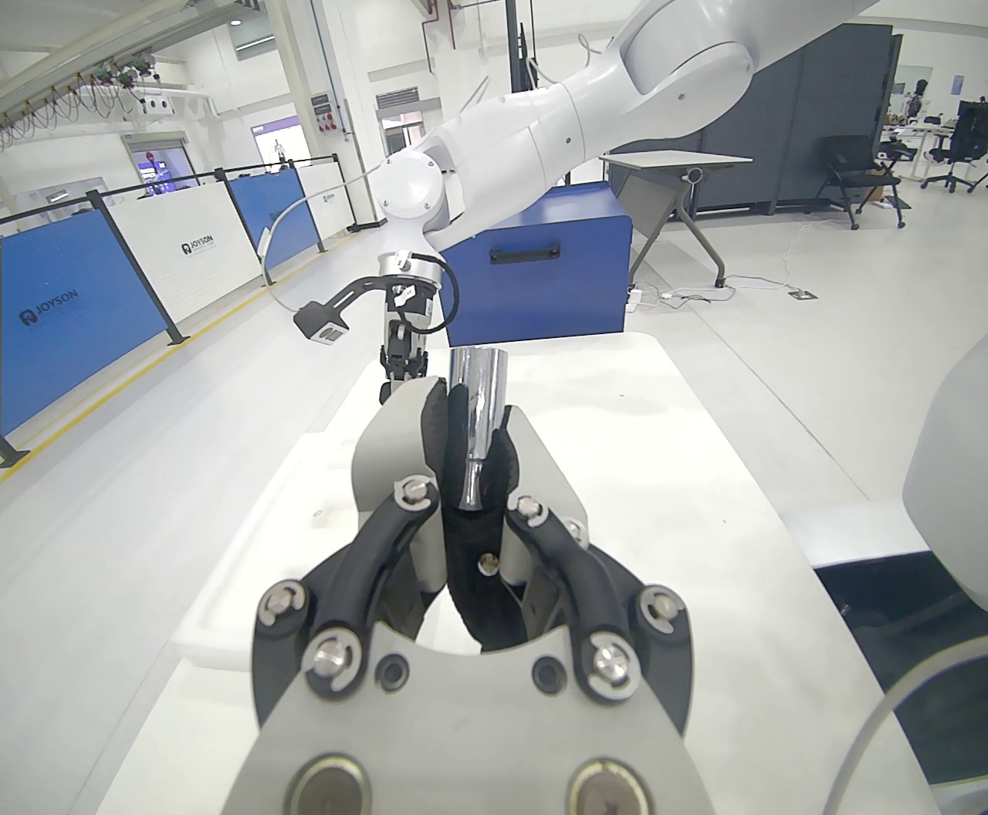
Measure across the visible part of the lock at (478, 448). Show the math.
True size ≈ 5.4 cm
Endpoints: (478, 346), (478, 508)
Size in pixels = 508 - 346 = 162 px
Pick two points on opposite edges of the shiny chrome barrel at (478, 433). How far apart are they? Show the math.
True size ≈ 5.5 cm
Endpoints: (478, 346), (478, 509)
Size in pixels = 509 - 346 = 163 px
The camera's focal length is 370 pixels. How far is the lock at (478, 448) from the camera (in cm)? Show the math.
Distance = focal length * true size / size in pixels = 370 * 5.4 / 162 = 12.3 cm
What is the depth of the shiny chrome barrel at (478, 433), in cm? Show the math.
Distance = focal length * true size / size in pixels = 370 * 5.5 / 163 = 12.5 cm
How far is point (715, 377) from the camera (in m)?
1.611
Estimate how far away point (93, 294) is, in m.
2.410
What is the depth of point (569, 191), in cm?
113.1
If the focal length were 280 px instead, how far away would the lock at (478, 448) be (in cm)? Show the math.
Distance = focal length * true size / size in pixels = 280 * 5.4 / 162 = 9.3 cm
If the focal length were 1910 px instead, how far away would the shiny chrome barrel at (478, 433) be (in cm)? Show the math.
Distance = focal length * true size / size in pixels = 1910 * 5.5 / 163 = 64.4 cm
